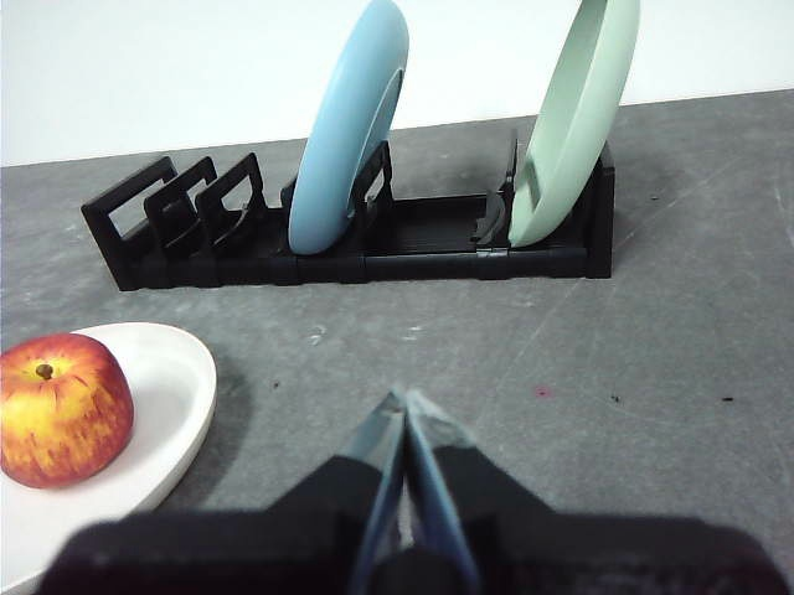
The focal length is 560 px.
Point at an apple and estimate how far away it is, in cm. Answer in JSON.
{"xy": [65, 396], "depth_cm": 26.7}
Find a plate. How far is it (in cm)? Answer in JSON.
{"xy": [166, 365], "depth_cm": 35.9}
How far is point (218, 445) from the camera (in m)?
0.309
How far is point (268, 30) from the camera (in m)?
0.723
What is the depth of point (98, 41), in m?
0.764
